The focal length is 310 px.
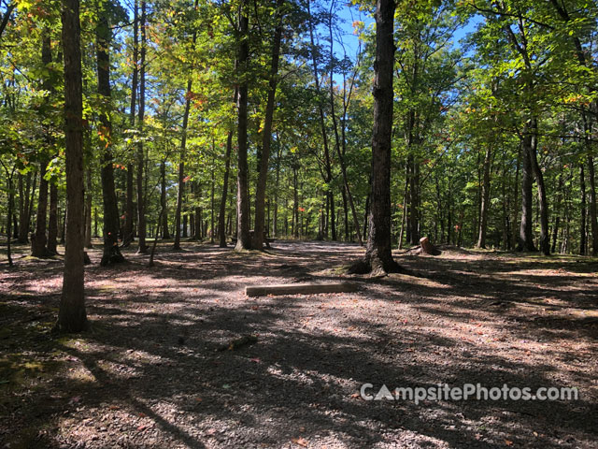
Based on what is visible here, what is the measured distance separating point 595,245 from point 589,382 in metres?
16.7

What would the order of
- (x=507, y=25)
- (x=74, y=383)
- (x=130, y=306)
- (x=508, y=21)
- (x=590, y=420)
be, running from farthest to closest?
(x=507, y=25)
(x=508, y=21)
(x=130, y=306)
(x=74, y=383)
(x=590, y=420)

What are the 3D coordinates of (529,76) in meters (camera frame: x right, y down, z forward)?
(4.98, -3.20, 6.62)

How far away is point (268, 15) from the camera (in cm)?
1273

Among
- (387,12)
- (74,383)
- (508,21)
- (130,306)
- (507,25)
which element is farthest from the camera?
(507,25)

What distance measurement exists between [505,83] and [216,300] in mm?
8219

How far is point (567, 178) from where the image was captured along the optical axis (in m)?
23.6

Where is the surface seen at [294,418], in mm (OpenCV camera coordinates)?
(-36, 1647, 2600)

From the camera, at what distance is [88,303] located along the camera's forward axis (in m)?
5.76

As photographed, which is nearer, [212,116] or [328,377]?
[328,377]

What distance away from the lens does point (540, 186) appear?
12641mm

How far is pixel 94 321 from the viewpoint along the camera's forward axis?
469 cm

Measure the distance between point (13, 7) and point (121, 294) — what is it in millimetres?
5291

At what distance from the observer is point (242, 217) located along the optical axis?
13141 millimetres

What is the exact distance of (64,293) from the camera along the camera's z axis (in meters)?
4.00

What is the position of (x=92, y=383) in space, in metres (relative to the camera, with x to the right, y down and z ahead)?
(-2.07, 1.59, 3.08)

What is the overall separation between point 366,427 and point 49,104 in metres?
5.03

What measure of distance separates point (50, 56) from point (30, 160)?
9466 millimetres

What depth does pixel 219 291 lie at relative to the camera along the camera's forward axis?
7008mm

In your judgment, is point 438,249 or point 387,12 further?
point 438,249

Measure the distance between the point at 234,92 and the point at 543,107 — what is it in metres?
13.0

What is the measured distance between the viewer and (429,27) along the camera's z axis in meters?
16.8

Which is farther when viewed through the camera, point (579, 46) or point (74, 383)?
point (579, 46)
